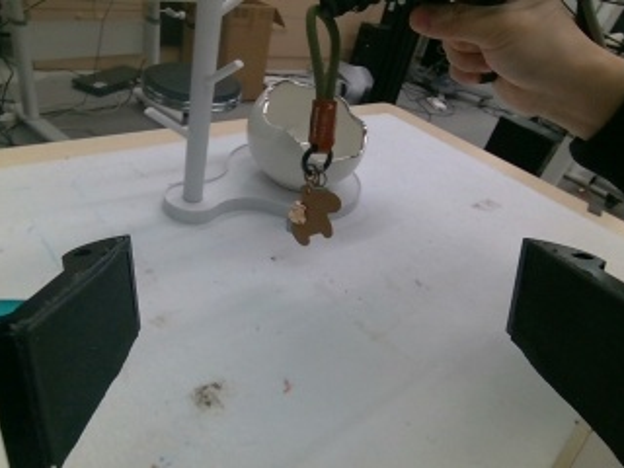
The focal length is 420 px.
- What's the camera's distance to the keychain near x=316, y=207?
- Around 330 mm.
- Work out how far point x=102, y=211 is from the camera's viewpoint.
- Around 401 mm.
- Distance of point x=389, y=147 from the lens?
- Around 707 mm.
